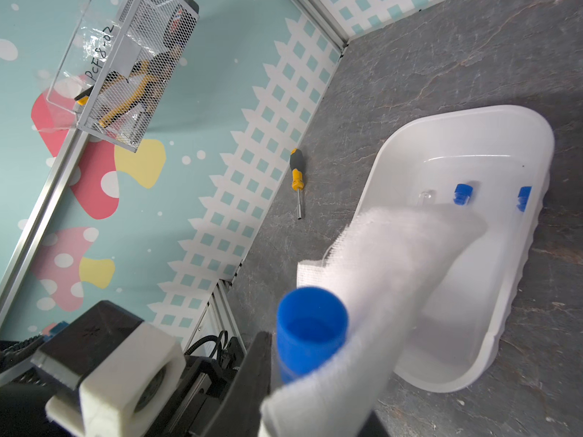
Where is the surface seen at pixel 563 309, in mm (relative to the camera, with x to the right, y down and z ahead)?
(220, 69, 198)

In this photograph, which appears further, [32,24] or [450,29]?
[32,24]

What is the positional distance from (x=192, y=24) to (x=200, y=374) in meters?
0.49

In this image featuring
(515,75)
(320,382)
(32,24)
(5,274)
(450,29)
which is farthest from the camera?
(5,274)

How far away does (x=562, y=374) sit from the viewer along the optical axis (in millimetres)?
189

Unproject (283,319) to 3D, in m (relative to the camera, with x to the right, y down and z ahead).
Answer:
(-0.002, 0.026, 0.069)

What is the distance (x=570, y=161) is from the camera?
0.22m

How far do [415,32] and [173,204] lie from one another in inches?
24.67

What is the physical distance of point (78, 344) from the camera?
10.1cm

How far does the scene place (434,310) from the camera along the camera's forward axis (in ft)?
0.88

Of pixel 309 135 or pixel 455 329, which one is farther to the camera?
pixel 309 135

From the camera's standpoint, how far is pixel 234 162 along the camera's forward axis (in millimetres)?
659

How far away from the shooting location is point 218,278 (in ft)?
2.40

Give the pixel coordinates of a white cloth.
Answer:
(395, 272)

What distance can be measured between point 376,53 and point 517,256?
1.606 ft

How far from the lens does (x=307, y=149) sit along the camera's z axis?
0.60 metres

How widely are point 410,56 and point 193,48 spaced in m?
0.46

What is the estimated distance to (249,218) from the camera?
724mm
